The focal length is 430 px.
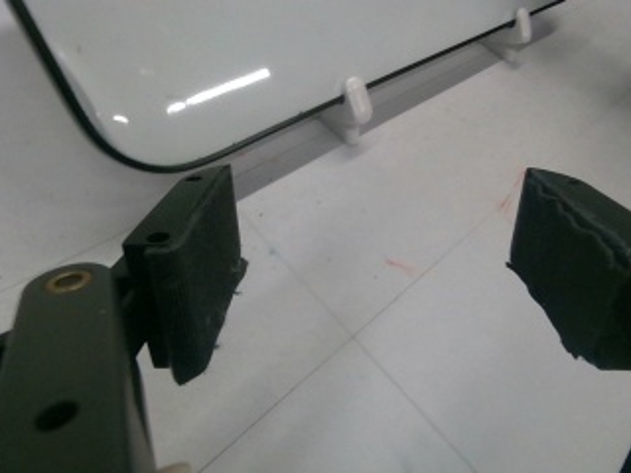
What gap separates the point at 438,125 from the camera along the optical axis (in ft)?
0.838

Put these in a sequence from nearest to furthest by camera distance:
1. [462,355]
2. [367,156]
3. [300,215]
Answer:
[462,355] → [300,215] → [367,156]

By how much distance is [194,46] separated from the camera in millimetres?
165

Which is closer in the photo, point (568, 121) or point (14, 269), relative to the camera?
point (14, 269)

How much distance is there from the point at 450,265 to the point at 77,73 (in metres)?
0.165

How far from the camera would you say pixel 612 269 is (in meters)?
0.075

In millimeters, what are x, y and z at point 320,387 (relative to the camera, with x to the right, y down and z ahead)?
(2, 56, 160)

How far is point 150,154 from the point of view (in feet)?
0.535

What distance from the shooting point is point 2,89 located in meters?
0.213

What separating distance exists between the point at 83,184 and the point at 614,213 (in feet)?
0.641

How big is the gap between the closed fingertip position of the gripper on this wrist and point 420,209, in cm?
11.7

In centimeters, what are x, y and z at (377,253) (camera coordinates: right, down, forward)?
(2.9, 0.8, 19.7)

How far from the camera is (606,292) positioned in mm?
77

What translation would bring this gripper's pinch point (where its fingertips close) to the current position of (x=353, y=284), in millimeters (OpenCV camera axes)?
(3, 26, 79)

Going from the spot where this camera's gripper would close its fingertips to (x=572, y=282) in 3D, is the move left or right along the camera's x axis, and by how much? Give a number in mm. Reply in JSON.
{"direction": "right", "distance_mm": 41}

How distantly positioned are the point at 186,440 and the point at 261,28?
0.159 meters

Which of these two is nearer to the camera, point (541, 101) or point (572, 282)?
point (572, 282)

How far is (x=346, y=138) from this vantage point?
231mm

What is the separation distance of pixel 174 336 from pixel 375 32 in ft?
0.617

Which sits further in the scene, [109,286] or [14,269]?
[14,269]

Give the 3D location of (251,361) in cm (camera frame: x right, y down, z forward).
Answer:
(-2.3, 4.6, 16.1)

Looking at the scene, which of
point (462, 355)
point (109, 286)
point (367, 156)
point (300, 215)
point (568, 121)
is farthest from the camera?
point (568, 121)

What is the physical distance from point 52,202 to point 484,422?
0.196 metres

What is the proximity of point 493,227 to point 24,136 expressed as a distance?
0.227 metres

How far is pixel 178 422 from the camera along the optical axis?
5.77 inches

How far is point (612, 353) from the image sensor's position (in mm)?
80

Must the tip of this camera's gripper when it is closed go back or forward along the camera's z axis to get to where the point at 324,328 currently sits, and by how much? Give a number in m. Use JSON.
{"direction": "forward", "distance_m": 0.066}
